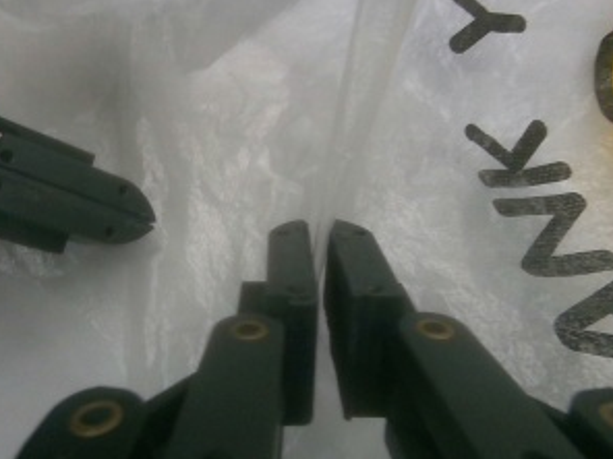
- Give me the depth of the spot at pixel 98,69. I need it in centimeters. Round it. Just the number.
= 16
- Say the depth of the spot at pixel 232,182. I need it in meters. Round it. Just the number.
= 0.13
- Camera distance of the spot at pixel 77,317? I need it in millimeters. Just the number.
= 126
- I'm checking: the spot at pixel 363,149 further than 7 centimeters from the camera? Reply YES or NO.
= YES
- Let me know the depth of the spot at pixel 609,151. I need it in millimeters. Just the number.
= 145
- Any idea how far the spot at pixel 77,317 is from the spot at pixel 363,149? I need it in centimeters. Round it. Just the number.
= 10
